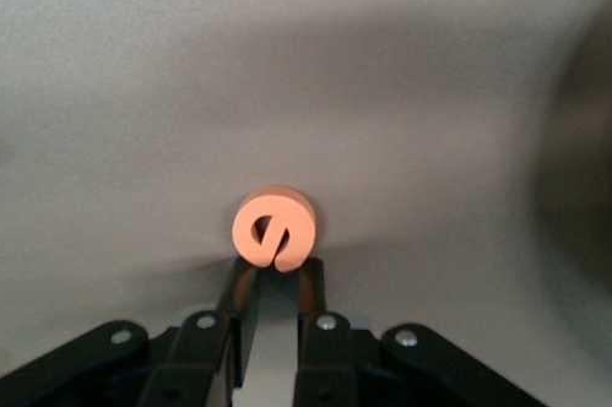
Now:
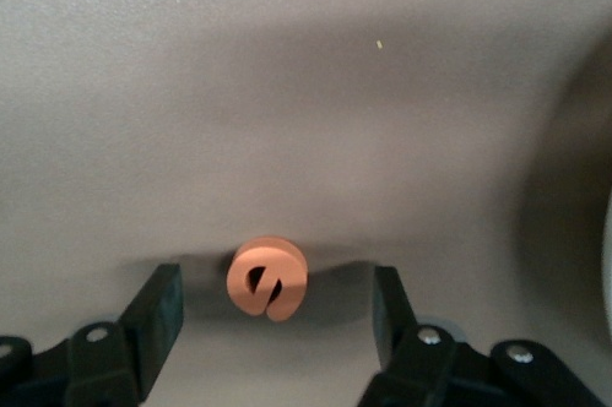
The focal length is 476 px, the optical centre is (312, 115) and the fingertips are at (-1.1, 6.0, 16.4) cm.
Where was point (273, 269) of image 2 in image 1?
[280, 218]
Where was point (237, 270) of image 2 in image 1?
[244, 219]
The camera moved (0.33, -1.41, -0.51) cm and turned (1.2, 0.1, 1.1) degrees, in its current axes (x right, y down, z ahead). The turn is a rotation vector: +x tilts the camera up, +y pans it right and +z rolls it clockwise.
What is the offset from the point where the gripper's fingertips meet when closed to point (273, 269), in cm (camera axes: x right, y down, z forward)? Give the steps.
In image 1: (280, 218)
Lens distortion: small
Without the rotation = (280, 218) rotated by (-1.2, -0.1, -1.1) degrees = (281, 229)
Parallax in y = 229 − 269 = -40 px
Pixels from centre = 229 − 115 = 114 px
Depth = (focal length × move down − pixels from centre × move ahead) ÷ parallax = (476 × (-1.41) − 114 × (-0.51)) ÷ (-40) = (-671.16 − (-58.14)) ÷ (-40) = -613.02 ÷ (-40) = 15.3 cm
Right of the camera = (x − centre x) × depth ÷ focal length = (273 − 312) × 15.3 ÷ 476 = -1.3 cm
Down from the camera = (y − centre y) × depth ÷ focal length = (269 − 115) × 15.3 ÷ 476 = 5.0 cm
From the fingertips = (right, down, depth) − fingertips = (-1.3, 5.0, 15.3) − (-1.1, 6.0, 16.4) = (-0.2, -1.0, -1.1) cm
If I closed now, would that point be between the fingertips? maybe
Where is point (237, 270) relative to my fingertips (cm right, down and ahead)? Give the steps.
In image 1: (244, 219)
Lens distortion: small
Without the rotation = (244, 219) rotated by (-1.2, -0.1, -1.1) degrees = (245, 231)
Parallax in y = 231 − 270 = -39 px
Pixels from centre = 231 − 115 = 116 px
Depth = (focal length × move down − pixels from centre × move ahead) ÷ parallax = (476 × (-1.41) − 116 × (-0.51)) ÷ (-39) = (-671.16 − (-59.16)) ÷ (-39) = -612 ÷ (-39) = 15.7 cm
Right of the camera = (x − centre x) × depth ÷ focal length = (237 − 312) × 15.7 ÷ 476 = -2.5 cm
Down from the camera = (y − centre y) × depth ÷ focal length = (270 − 115) × 15.7 ÷ 476 = 5.1 cm
From the fingertips = (right, down, depth) − fingertips = (-2.5, 5.1, 15.7) − (-1.1, 6.0, 16.4) = (-1.4, -0.9, -0.7) cm
If I closed now, would that point be between the fingertips? yes
